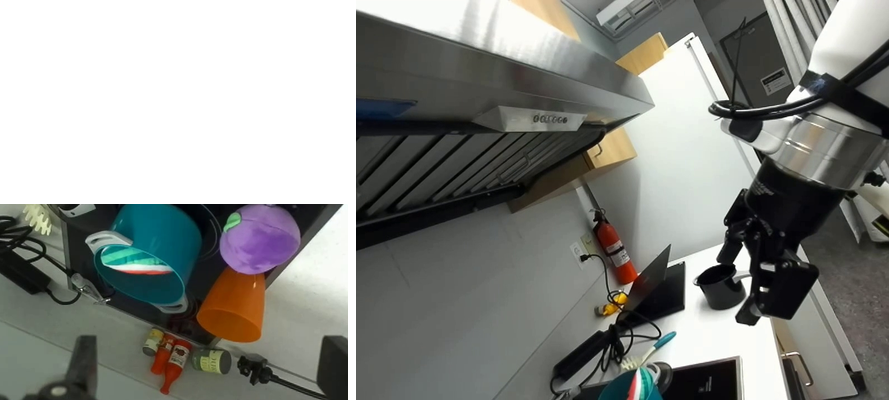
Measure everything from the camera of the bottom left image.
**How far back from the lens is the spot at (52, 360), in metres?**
The spot at (52, 360) sits about 0.779 m away.

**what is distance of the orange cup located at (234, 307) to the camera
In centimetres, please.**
That's 47.1 cm.

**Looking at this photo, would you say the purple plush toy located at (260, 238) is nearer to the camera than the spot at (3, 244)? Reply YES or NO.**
YES

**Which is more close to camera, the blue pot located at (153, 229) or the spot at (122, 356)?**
Going with the blue pot located at (153, 229).

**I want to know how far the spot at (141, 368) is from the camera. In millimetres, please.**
Looks like 804 mm.

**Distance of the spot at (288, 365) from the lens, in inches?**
Maybe 29.3 in.

